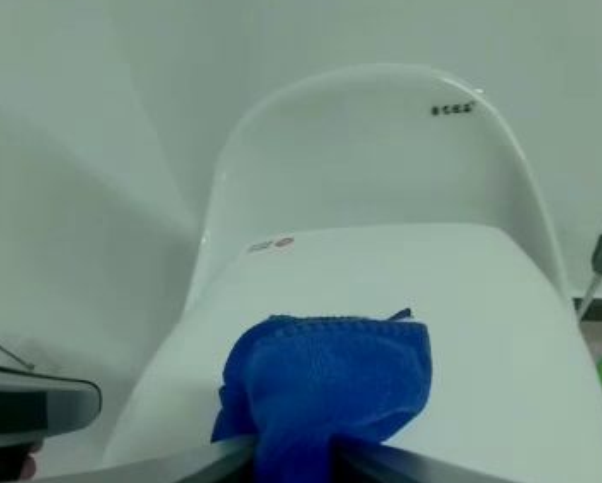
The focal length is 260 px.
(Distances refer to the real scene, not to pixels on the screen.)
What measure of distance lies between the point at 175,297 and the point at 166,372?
0.59m

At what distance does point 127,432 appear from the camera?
0.15 meters

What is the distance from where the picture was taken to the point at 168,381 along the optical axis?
18.5 centimetres

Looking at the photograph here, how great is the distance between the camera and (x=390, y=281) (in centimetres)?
21.1

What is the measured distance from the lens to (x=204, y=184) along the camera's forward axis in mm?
734

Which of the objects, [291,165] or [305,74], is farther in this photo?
[305,74]

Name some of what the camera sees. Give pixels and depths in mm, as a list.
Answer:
- cloth [320,377]: 79 mm
- lid [481,333]: 149 mm

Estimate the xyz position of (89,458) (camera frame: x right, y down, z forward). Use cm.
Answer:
(-49.6, 45.9, 34.9)

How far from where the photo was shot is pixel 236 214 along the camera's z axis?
0.34 m

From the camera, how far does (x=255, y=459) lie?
6.4 cm

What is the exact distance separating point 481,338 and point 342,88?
0.30 metres

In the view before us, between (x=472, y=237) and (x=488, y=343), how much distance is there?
0.13m

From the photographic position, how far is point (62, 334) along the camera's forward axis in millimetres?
405

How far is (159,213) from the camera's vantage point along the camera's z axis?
2.315ft

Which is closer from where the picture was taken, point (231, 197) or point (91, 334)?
point (231, 197)

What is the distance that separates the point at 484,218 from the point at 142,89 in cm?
82.5

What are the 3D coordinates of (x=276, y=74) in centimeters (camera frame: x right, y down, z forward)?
(-5.2, -36.8, 54.6)

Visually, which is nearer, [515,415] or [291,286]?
[515,415]
